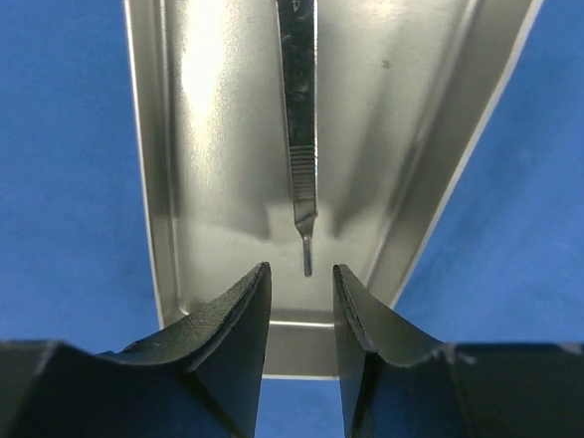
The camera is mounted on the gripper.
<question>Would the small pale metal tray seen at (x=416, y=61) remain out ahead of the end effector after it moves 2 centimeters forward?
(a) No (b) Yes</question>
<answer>b</answer>
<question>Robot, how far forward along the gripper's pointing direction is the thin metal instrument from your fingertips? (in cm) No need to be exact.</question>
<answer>2 centimeters</answer>
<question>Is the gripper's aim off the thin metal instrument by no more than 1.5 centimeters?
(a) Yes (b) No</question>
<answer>b</answer>
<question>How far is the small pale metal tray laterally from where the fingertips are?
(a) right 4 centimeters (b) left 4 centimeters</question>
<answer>a</answer>
